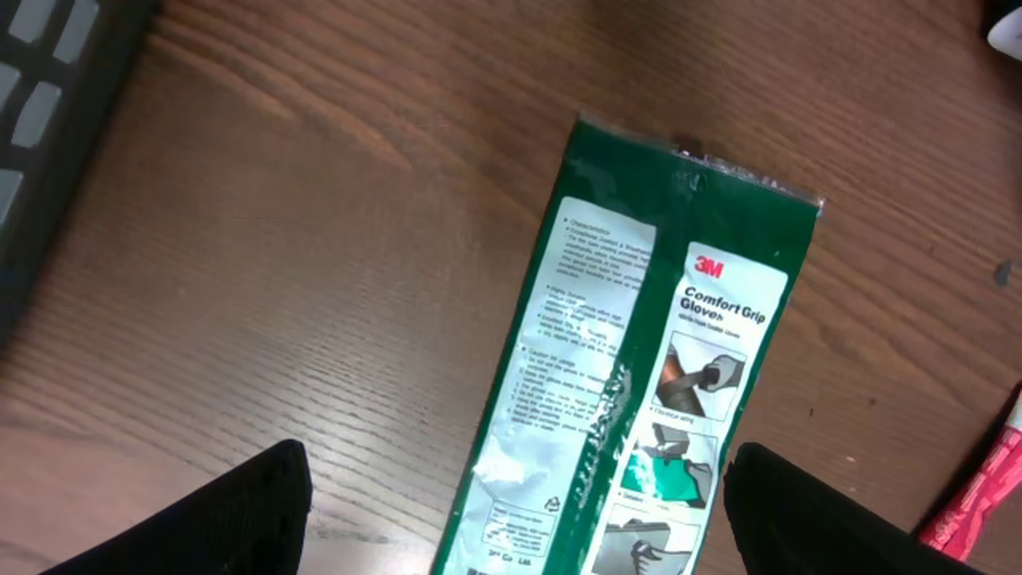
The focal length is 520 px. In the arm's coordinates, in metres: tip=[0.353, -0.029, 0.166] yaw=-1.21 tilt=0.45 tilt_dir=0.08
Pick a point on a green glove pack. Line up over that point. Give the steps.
Green glove pack: at (673, 245)
Where the gripper would land: (468, 345)
Gap right in the image ~ 0.103 m
Gap up in the image ~ 0.052 m
Image right, in the arm's axes = (cos(yaw), sin(yaw)) = (cos(-1.21), sin(-1.21)) = (0.353, -0.936)
Image up, in the arm's axes = (-sin(yaw), cos(yaw)) = (0.936, 0.353)
Move = gap right * image right + gap up * image up = 0.103 * (0.353, -0.936) + 0.052 * (0.936, 0.353) = (0.085, -0.078) m
Goal = tip + move = (0.353, -0.029) + (0.085, -0.078) = (0.438, -0.107) m
Length of the move = sqrt(0.085**2 + (-0.078)**2) = 0.115 m
Lined up already (within 0.02 m)? 0.115 >= 0.02, so no
